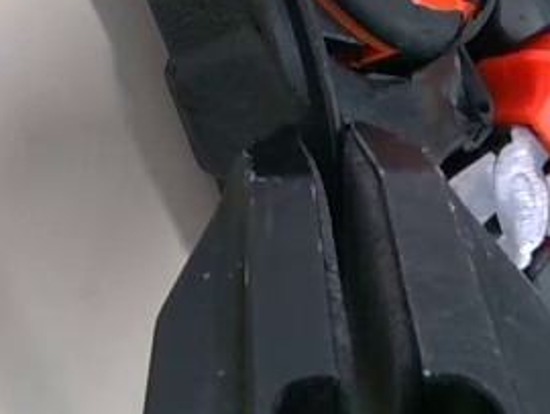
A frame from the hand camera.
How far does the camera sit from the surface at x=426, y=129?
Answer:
0.127m
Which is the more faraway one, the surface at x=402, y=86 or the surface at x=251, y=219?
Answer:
the surface at x=402, y=86
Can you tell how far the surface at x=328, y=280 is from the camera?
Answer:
0.070m
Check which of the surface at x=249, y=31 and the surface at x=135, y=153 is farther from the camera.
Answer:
the surface at x=135, y=153
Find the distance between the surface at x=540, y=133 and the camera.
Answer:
0.142m
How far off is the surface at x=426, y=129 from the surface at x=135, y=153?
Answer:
0.046m
